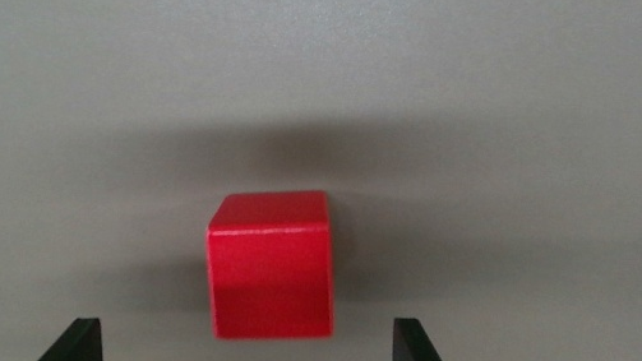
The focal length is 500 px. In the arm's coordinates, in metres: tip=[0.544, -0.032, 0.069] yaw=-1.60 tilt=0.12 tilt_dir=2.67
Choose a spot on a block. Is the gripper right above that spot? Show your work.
Block: at (269, 267)
Spot straight below the gripper: (258, 282)
Error right in the image ≈ 0.005 m
Error up in the image ≈ 0.006 m
Image right, in the arm's axes = (cos(yaw), sin(yaw)) = (cos(-1.60), sin(-1.60)) = (-0.029, -1.000)
Image up, in the arm's axes = (-sin(yaw), cos(yaw)) = (1.000, -0.029)
Move = error right × image right + error up × image up = 0.005 × (-0.029, -1.000) + 0.006 × (1.000, -0.029) = (0.006, -0.005) m
Goal = tip + move = (0.544, -0.032) + (0.006, -0.005) = (0.550, -0.037) m
Length of the move = √(0.006² + (-0.005)²) = 0.008 m
Lined up (within 0.02 m)? 0.008 < 0.02, so yes
